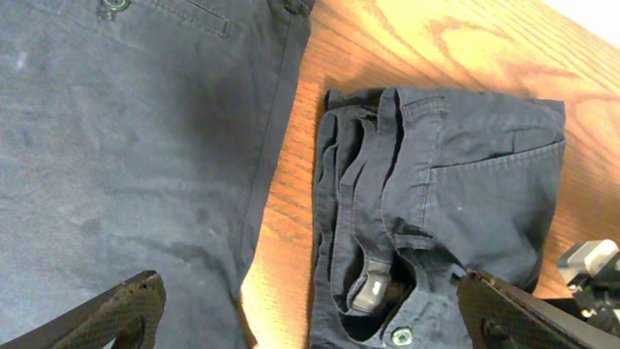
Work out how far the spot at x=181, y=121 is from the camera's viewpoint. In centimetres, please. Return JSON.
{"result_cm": 21.1}
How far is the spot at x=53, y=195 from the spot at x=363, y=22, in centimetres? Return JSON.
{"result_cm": 28.5}
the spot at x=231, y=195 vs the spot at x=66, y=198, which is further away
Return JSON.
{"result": "spot at x=231, y=195"}
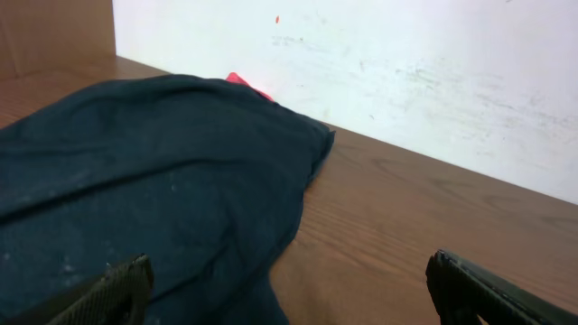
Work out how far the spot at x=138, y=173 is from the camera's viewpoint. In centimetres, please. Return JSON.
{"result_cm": 24.4}
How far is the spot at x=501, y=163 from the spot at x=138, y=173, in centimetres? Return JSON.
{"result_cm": 63.4}
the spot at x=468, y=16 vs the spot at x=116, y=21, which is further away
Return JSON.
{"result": "spot at x=116, y=21"}
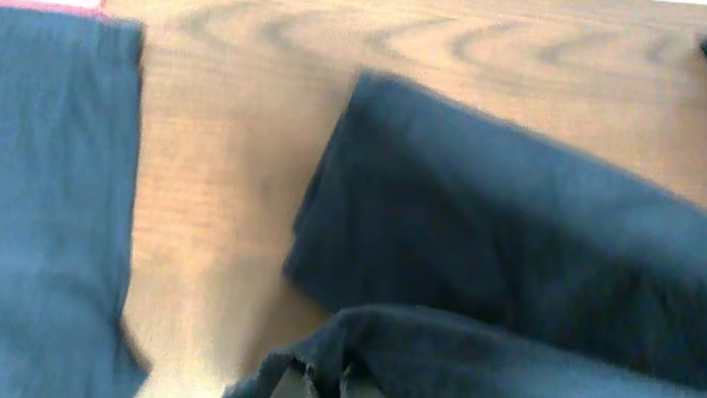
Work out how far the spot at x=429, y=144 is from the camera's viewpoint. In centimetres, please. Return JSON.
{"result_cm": 44.9}
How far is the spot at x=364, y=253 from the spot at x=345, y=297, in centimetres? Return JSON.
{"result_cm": 4.3}
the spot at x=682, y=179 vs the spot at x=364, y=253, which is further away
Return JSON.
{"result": "spot at x=682, y=179"}
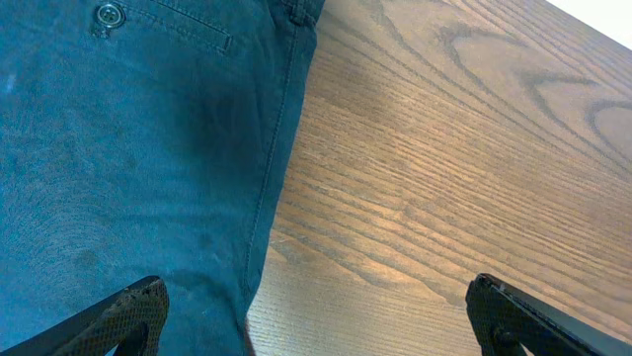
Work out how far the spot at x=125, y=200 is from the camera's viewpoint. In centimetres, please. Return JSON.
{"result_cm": 18.9}
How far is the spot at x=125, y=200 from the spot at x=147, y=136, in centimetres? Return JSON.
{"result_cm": 4.0}
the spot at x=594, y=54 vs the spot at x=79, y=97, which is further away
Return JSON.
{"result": "spot at x=594, y=54"}
